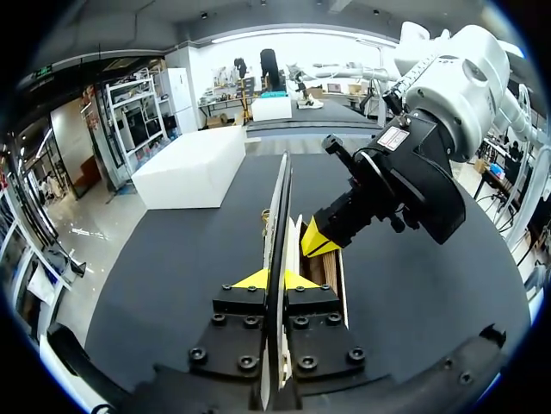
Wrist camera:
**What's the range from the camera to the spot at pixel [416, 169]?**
0.10 m

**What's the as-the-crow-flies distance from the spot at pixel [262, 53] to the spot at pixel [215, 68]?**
1.72 m

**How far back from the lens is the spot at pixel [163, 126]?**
3.04 m

